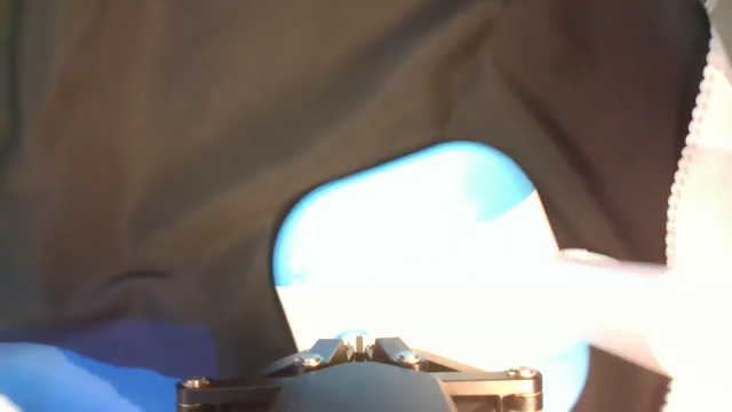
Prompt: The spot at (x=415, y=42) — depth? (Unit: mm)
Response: It's about 320 mm away.

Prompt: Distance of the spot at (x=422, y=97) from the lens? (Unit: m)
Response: Approximately 0.322 m.

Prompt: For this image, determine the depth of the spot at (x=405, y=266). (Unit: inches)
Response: Looks like 11.9 in.

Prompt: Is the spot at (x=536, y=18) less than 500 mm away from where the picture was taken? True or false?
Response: true

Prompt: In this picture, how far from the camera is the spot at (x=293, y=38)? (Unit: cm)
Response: The camera is 31.1 cm from the spot at (x=293, y=38).

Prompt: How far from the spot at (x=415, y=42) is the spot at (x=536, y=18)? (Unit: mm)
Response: It's about 82 mm.

